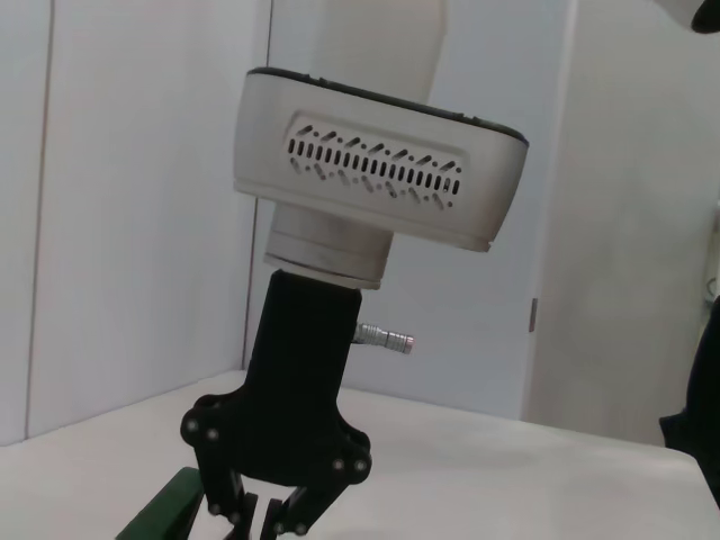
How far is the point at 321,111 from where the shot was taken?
0.26 metres

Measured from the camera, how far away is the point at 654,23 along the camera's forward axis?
159.4 centimetres

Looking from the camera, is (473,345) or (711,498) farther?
(473,345)

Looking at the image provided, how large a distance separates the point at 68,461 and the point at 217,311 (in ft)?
1.11

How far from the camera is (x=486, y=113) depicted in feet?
2.70

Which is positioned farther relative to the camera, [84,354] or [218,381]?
[218,381]

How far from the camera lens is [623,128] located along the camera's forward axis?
1626mm

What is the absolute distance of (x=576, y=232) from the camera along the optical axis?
1659 millimetres

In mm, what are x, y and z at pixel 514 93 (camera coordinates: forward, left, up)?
(811, -191, 211)

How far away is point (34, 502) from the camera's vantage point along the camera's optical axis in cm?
49.6

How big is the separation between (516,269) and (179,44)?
464 millimetres

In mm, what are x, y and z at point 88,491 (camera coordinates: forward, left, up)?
(524, 200, -165)

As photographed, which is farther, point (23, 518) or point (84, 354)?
point (84, 354)

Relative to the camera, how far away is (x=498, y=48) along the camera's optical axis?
0.81 meters

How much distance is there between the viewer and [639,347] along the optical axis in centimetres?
164.9

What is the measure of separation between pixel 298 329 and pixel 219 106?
605 millimetres

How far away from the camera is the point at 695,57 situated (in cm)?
156.8

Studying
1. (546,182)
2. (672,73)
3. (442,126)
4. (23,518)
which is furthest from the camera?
(672,73)

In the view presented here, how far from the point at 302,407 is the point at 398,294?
59.8 centimetres

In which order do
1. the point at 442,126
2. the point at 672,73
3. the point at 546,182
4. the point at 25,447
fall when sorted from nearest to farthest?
the point at 442,126 → the point at 25,447 → the point at 546,182 → the point at 672,73

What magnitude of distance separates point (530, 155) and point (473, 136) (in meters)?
0.58

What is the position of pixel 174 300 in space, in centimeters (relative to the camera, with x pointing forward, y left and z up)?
(80.0, 20.6, -3.2)

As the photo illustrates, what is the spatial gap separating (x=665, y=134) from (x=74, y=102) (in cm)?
139.0
